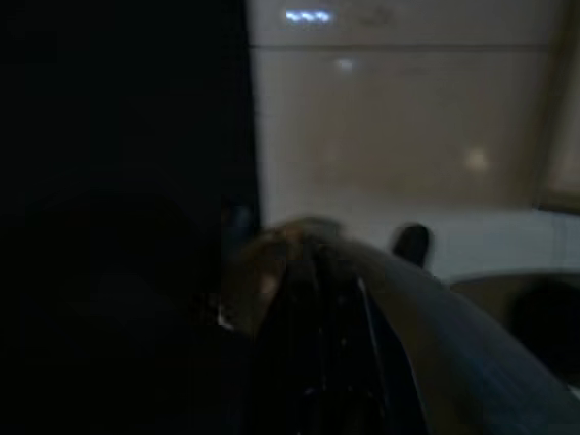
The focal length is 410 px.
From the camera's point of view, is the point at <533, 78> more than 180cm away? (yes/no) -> no
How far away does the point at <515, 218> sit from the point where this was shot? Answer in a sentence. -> It's about 76.4cm away.
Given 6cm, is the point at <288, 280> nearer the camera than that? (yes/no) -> no
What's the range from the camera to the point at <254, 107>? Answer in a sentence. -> The depth is 57.2cm.
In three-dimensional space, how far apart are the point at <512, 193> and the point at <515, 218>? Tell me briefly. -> About 4.6cm.
